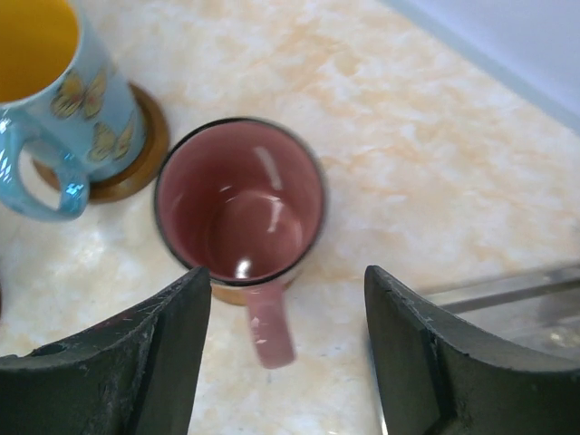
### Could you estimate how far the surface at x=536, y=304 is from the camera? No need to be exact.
About 314 mm

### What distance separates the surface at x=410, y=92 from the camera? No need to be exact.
About 364 mm

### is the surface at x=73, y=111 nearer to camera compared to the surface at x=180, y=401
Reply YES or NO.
NO

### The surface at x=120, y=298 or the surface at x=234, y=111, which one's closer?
The surface at x=120, y=298

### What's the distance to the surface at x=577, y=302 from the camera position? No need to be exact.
About 317 mm

